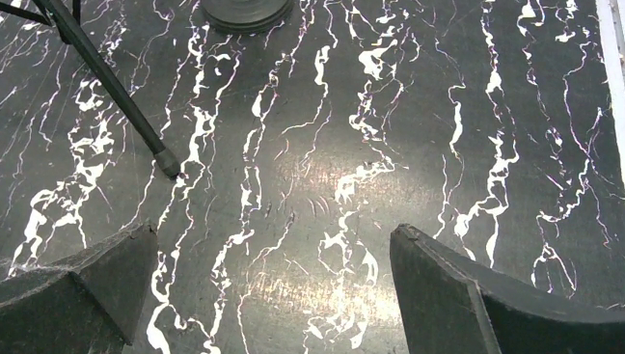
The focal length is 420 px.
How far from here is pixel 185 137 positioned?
1.353 ft

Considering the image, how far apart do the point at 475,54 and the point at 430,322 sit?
407mm

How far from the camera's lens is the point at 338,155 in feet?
1.317

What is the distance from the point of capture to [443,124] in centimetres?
41.5

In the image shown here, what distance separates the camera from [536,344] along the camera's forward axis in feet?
0.208

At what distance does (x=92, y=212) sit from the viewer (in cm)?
37.9

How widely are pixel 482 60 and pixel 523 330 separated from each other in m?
0.433

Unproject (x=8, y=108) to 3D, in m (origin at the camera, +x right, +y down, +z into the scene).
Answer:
(-0.328, -0.074, 0.432)

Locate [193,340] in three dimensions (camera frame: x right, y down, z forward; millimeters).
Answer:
(-96, 132, 332)

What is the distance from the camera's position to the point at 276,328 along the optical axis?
1.099 ft

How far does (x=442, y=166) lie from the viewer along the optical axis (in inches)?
15.57

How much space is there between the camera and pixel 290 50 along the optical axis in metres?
0.458

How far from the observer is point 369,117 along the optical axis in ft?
1.377

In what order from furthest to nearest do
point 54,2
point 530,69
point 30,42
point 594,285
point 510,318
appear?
1. point 30,42
2. point 530,69
3. point 594,285
4. point 54,2
5. point 510,318

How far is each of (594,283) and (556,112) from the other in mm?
166

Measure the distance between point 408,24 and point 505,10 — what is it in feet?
0.366

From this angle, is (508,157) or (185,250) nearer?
(185,250)

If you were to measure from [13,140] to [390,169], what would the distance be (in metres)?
0.382

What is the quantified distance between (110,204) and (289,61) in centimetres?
23.4

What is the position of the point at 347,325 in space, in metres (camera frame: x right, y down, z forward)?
(0.028, 0.119, 0.336)

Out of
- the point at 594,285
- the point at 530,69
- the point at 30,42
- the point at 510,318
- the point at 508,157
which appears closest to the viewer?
the point at 510,318

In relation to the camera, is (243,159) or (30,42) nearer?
(243,159)

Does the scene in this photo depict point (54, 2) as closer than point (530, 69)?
Yes
